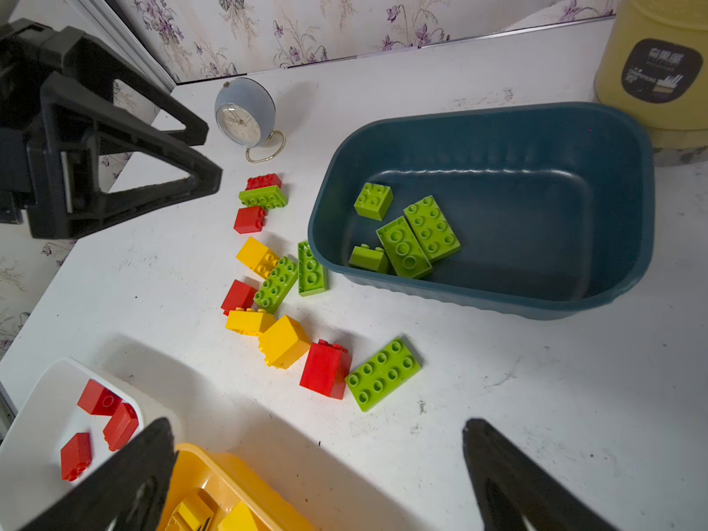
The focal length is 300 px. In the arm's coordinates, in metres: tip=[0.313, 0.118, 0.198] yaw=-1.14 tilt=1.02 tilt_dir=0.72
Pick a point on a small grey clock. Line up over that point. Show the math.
Small grey clock: pixel (242, 115)
Spot straight below the gripper: (409, 432)
Error right in the image ~ -0.166 m
Error up in the image ~ 0.377 m
Image right, in the arm's axes = (cos(yaw), sin(yaw)) = (cos(-1.14), sin(-1.14)) = (0.418, -0.909)
Image up, in the arm's axes = (-sin(yaw), cos(yaw)) = (0.909, 0.418)
Move = error right * image right + error up * image up = -0.166 * (0.418, -0.909) + 0.377 * (0.909, 0.418) = (0.273, 0.308) m
Goal = tip + move = (0.313, 0.118) + (0.273, 0.308) = (0.586, 0.426) m
Distance to move = sqrt(0.273**2 + 0.308**2) = 0.412 m
Already lined up (within 0.02 m)? 0.412 >= 0.02, so no
